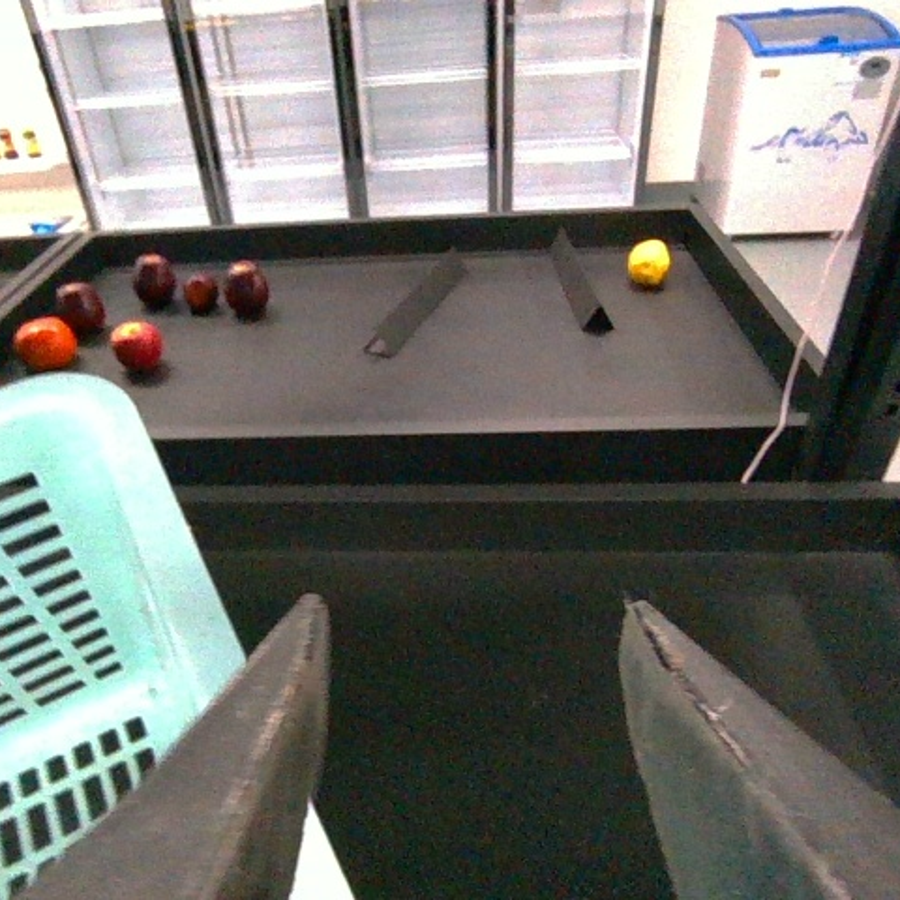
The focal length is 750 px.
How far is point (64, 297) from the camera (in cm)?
120.5
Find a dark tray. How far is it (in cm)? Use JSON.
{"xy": [555, 422], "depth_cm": 82.6}
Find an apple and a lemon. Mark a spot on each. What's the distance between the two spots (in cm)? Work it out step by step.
Apple: at (135, 342), depth ≈ 109.6 cm
Lemon: at (647, 257), depth ≈ 124.4 cm
Gap in the image plane ≈ 81.7 cm
Depth gap = 124.4 − 109.6 = 14.8 cm
Distance = √(gap in the image plane² + depth gap²) = √(81.7² + 14.8²) = 83.0 cm
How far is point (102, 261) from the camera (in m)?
1.448
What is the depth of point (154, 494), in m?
0.254
